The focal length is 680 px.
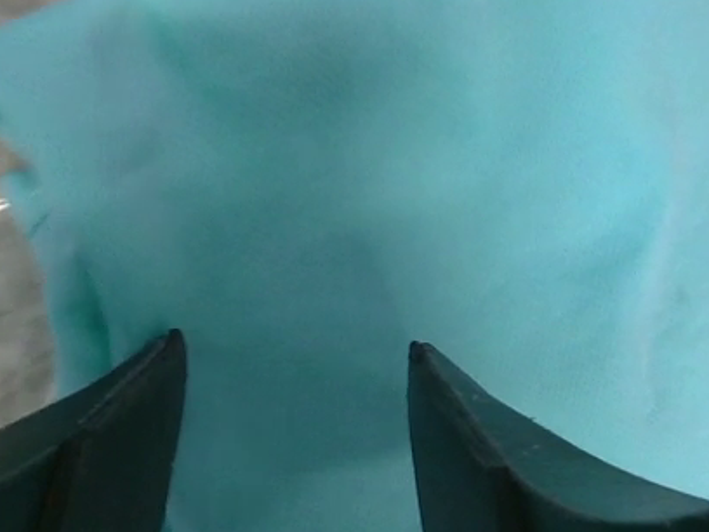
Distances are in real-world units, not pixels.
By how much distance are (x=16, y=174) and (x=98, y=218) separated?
0.023 metres

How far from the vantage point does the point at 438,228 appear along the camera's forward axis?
16.6cm

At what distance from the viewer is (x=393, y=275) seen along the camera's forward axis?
165 millimetres

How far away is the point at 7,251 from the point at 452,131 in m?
0.106

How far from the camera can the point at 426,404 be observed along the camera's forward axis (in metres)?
0.125

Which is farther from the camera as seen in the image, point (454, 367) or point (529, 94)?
point (529, 94)

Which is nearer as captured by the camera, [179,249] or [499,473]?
[499,473]

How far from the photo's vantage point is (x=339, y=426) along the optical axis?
16.7cm

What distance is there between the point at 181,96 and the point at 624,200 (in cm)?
11.3

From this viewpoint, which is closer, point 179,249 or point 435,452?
point 435,452

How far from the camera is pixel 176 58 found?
0.467ft

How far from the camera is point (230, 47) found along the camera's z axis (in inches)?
5.70

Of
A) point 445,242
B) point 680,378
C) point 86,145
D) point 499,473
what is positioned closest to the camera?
point 499,473

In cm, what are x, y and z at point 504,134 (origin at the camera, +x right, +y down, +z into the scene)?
(3.6, -3.2, 16.7)

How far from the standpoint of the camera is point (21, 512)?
0.069 m

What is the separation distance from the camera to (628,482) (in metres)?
0.077

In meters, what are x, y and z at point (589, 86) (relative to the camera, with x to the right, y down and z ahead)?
(0.058, -0.045, 0.172)

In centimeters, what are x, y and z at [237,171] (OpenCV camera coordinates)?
(-2.6, -2.1, 15.0)

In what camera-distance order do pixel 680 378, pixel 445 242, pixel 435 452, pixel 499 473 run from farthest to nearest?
pixel 680 378 → pixel 445 242 → pixel 435 452 → pixel 499 473

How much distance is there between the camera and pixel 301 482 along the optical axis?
0.541 feet

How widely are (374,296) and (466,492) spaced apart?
78mm

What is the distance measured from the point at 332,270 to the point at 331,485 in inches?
2.12

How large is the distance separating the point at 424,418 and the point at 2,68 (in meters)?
0.108
